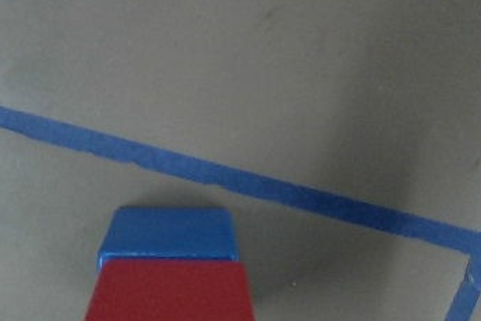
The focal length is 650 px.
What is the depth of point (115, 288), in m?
0.21
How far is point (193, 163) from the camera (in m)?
0.26
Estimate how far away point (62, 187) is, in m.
0.27
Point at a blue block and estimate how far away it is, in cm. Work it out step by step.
Position in the image: (142, 232)
Edges: (104, 239), (232, 230)
Span in pixels = √((232 − 104)² + (239 − 230)²) = 128 px
Actual span ≈ 4.8 cm
Distance = focal length × actual span ÷ span in pixels = 650 × 4.8 ÷ 128 = 24.4 cm
